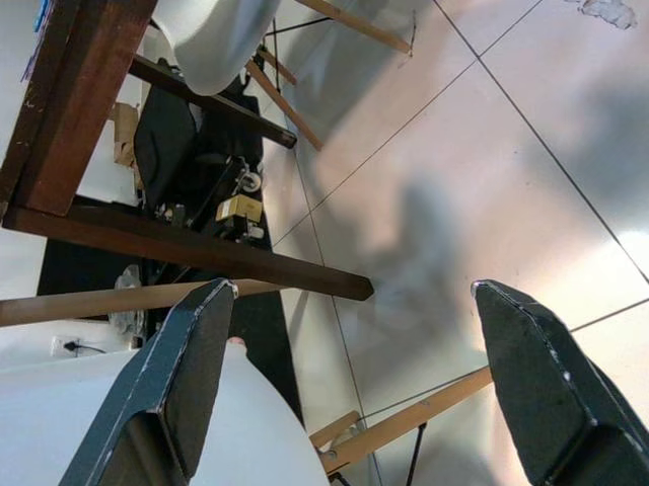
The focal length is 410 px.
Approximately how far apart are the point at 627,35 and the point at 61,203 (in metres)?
0.876

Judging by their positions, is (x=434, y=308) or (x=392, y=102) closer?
(x=434, y=308)

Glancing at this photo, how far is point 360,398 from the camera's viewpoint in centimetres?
90.7

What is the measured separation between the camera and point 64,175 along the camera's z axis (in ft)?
1.554

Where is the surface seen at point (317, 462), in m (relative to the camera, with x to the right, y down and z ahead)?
(-0.008, 0.215, 0.393)

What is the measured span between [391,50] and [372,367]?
0.813m

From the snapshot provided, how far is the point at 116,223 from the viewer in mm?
568

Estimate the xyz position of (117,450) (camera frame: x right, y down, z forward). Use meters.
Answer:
(-0.032, 0.032, 0.063)

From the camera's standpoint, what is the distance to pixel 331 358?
1008 millimetres

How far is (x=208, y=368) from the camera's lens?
0.300 feet

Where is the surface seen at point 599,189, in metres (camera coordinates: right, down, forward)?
(0.433, -0.074, 0.657)

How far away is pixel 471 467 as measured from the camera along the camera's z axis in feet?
2.294

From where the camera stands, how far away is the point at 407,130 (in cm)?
99.4

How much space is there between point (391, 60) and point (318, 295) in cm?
65.0

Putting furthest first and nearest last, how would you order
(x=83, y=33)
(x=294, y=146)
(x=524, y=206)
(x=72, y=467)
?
(x=294, y=146) → (x=524, y=206) → (x=83, y=33) → (x=72, y=467)

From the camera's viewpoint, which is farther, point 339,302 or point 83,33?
point 339,302

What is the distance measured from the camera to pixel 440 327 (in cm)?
80.3

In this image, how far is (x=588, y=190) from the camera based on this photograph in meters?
0.668

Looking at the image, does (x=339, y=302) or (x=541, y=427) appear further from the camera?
(x=339, y=302)

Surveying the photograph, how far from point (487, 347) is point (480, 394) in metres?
0.706

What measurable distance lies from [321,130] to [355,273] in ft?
1.647

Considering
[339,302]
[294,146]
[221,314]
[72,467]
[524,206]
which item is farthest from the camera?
[294,146]

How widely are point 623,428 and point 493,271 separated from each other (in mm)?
736
